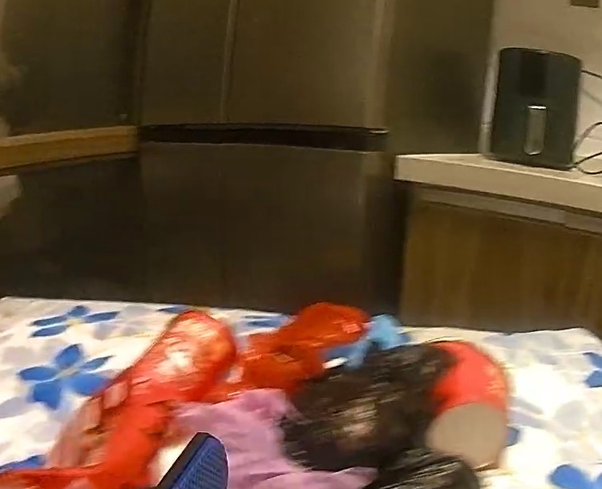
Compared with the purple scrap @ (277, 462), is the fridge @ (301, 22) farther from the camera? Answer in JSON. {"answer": true}
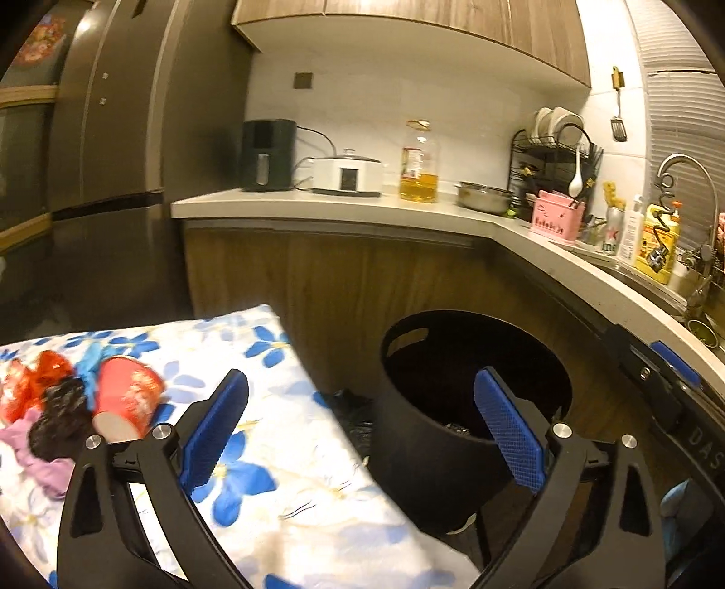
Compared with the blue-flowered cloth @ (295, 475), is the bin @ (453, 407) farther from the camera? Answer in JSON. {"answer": true}
